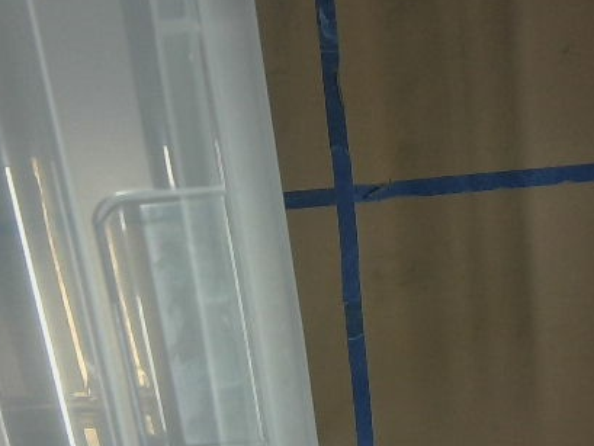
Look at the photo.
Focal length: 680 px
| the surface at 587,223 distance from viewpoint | 0.368 m |
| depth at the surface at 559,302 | 0.379 m |
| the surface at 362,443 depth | 0.405 m |
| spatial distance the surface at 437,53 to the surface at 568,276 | 0.147 m |
